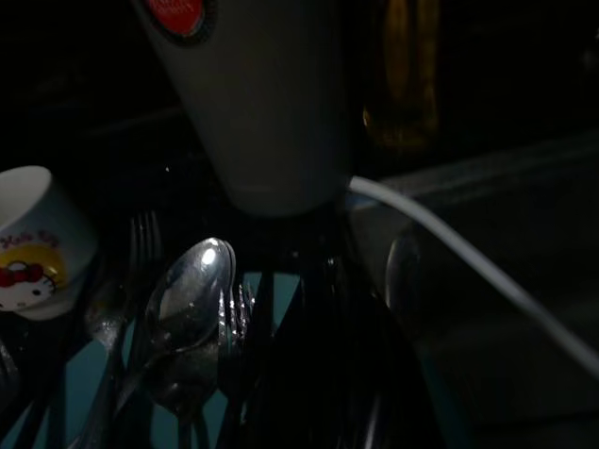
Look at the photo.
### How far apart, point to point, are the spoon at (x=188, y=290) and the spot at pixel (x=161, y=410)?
approx 2.4 inches

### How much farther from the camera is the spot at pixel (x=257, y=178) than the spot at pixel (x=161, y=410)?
It's 3.2 inches deeper.

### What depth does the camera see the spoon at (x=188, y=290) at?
Close to 8.4 inches.

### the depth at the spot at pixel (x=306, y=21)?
It's roughly 8.1 inches from the lens.

